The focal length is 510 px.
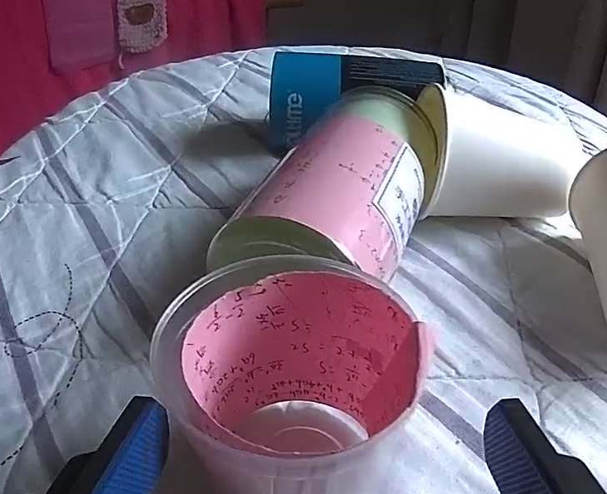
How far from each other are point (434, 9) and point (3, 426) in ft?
4.97

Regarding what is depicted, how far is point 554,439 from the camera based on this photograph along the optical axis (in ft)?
0.55

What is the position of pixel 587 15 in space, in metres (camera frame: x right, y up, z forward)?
(0.515, 0.435, 0.767)

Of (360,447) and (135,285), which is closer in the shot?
(360,447)

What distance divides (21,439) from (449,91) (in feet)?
0.82

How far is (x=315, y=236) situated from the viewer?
6.65 inches

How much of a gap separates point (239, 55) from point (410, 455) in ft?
1.40

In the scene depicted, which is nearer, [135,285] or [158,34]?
[135,285]

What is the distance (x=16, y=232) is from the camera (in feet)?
0.87

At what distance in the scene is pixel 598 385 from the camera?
7.24 inches

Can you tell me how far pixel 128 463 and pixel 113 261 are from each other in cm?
17.1

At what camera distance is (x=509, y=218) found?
0.27 m

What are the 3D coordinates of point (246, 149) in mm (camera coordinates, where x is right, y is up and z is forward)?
(-38, 65, 335)

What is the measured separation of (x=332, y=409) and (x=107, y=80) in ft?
3.45

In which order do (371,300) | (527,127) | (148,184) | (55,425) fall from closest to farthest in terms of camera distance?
1. (371,300)
2. (55,425)
3. (527,127)
4. (148,184)

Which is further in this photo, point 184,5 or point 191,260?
point 184,5

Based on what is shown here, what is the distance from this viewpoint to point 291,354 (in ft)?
0.54

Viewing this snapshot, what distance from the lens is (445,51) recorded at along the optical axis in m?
1.26

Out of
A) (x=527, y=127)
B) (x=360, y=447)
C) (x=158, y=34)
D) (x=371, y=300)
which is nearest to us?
(x=360, y=447)

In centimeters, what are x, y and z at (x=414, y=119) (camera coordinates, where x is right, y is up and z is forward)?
(5.5, 6.4, 24.8)

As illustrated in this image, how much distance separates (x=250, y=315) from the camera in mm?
148

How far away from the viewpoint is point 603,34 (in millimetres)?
754

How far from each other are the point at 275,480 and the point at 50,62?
1114 millimetres
